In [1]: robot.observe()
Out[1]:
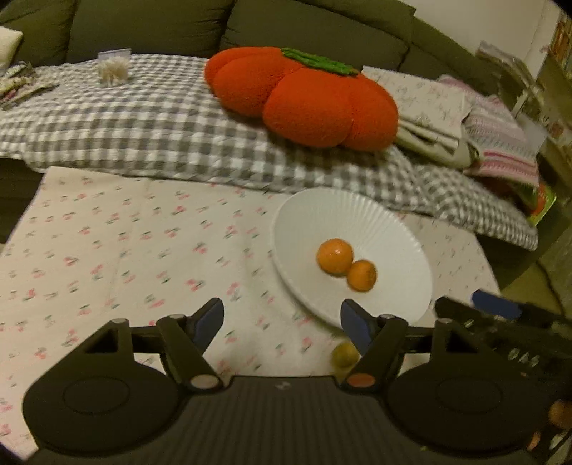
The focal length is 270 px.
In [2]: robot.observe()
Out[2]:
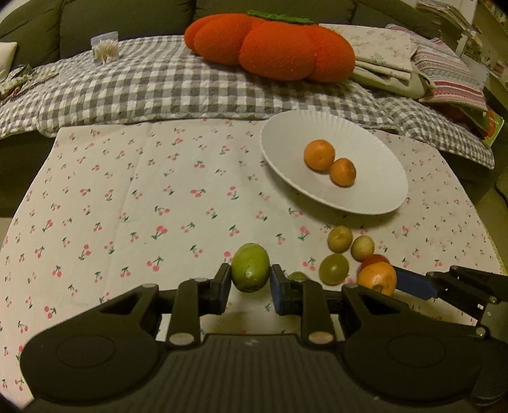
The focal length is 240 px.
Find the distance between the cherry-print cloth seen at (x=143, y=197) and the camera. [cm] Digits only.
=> 25.6
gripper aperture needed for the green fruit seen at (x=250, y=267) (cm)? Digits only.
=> 2.4
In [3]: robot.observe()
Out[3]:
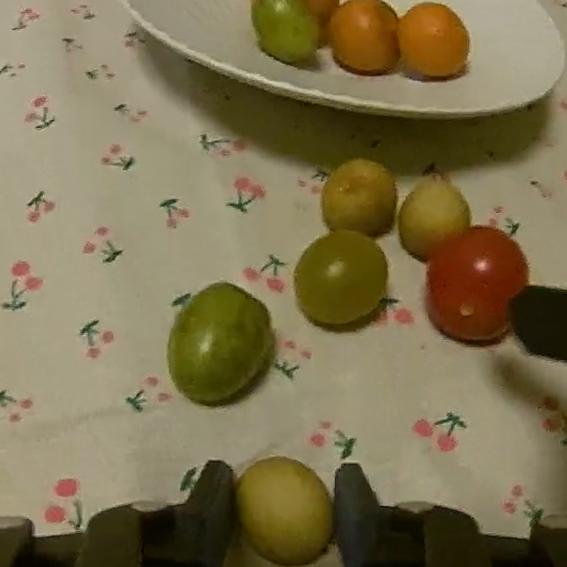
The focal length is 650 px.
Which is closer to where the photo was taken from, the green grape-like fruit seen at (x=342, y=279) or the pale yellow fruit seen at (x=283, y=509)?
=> pale yellow fruit
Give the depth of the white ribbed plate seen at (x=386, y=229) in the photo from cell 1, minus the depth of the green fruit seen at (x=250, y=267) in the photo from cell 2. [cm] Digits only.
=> 21.4
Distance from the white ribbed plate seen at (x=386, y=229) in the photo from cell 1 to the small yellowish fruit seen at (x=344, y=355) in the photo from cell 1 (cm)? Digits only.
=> 19.7
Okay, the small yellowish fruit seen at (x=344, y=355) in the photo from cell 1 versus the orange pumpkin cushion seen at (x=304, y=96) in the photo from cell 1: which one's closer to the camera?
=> small yellowish fruit
